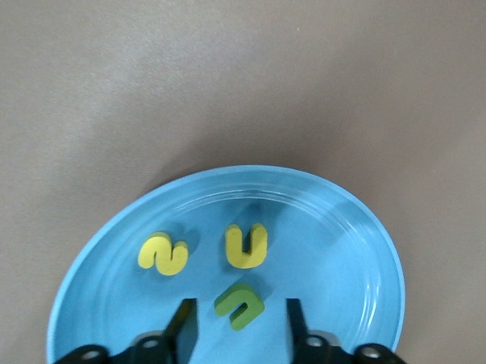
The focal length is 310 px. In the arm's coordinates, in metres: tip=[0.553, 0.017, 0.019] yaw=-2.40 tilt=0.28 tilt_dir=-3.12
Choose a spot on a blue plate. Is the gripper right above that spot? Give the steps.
Blue plate: at (334, 259)
Where the gripper would land: (236, 296)
Error right in the image ≈ 0.062 m
Error up in the image ≈ 0.013 m
Image right, in the arm's axes = (cos(yaw), sin(yaw)) = (cos(-2.40), sin(-2.40)) = (-0.737, -0.675)
Image up, in the arm's axes = (-sin(yaw), cos(yaw)) = (0.675, -0.737)
Move = error right × image right + error up × image up = 0.062 × (-0.737, -0.675) + 0.013 × (0.675, -0.737) = (-0.037, -0.051) m
Goal = tip + move = (0.553, 0.017) + (-0.037, -0.051) = (0.516, -0.034) m
Distance to move = √((-0.037)² + (-0.051)²) = 0.063 m
Lined up (within 0.02 m)? 0.063 ≥ 0.02, so no
